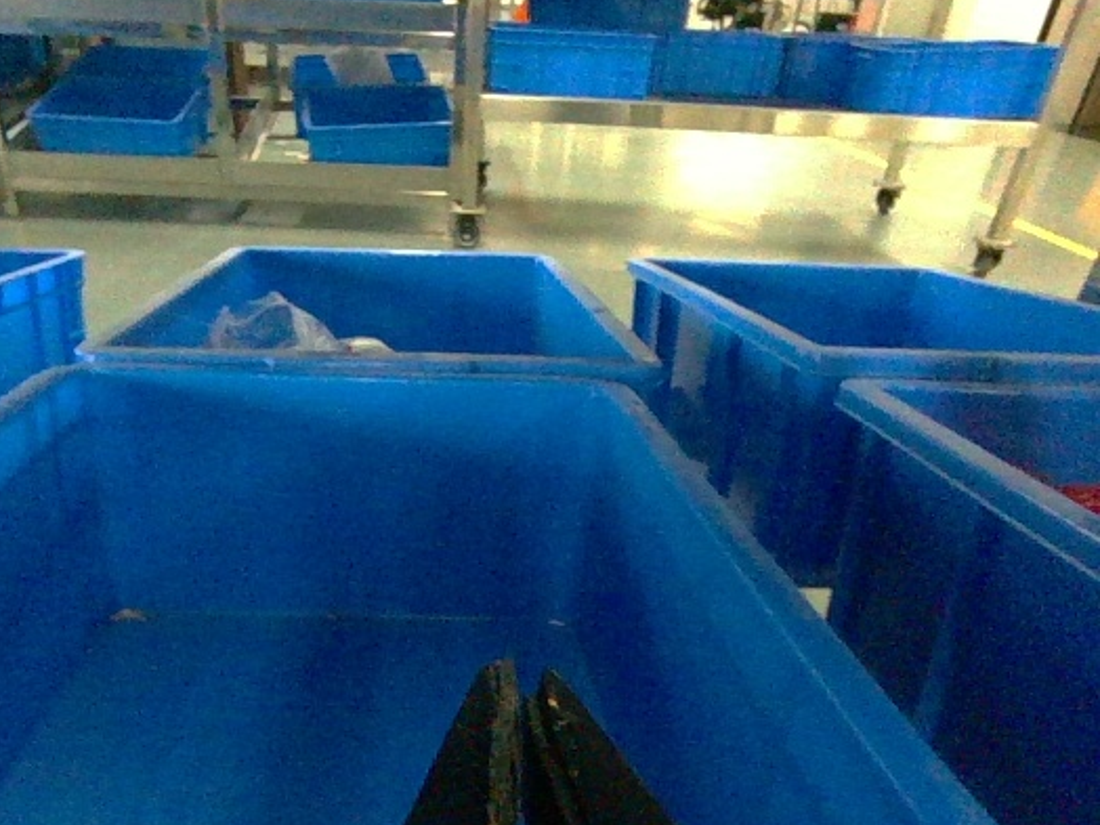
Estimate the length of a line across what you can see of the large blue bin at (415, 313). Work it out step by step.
Actual size ≈ 35.1 cm
Edge pixels: (164, 295), (627, 329)
Size in pixels = √((627 - 164)² + (329 - 295)²) = 464 px
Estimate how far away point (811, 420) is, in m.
0.522
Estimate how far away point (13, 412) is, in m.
0.401
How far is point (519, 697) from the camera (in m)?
0.100
